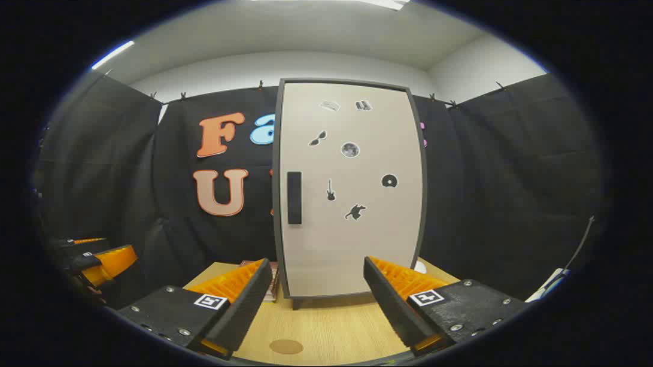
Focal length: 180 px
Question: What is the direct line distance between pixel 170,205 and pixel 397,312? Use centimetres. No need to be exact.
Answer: 113

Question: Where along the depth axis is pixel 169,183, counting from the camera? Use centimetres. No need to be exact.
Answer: 71

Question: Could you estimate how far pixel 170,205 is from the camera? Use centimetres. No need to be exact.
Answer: 72

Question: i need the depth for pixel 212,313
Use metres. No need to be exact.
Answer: 0.05

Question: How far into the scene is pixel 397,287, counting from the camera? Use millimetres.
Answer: 85

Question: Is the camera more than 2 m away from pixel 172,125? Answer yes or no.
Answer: no

